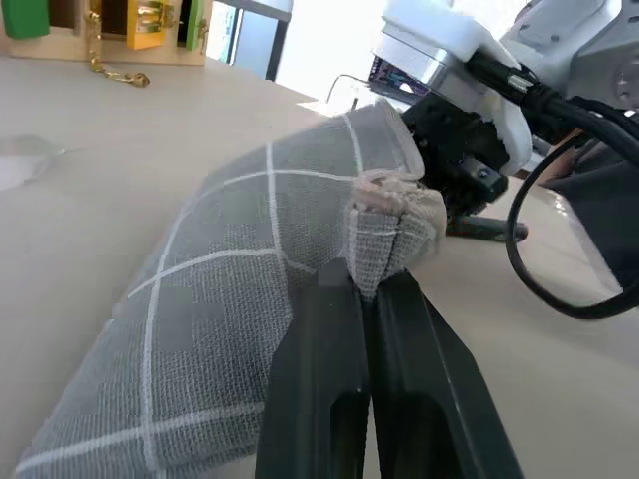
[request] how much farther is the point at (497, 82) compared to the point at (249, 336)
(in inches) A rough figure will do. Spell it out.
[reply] Three inches
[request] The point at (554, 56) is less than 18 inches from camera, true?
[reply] Yes
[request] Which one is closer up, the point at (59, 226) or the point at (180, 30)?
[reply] The point at (59, 226)
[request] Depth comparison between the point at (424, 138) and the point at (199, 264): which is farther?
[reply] The point at (424, 138)
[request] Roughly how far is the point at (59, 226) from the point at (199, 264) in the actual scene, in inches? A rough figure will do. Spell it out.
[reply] Five inches
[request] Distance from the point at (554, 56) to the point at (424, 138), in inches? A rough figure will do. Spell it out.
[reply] Three inches
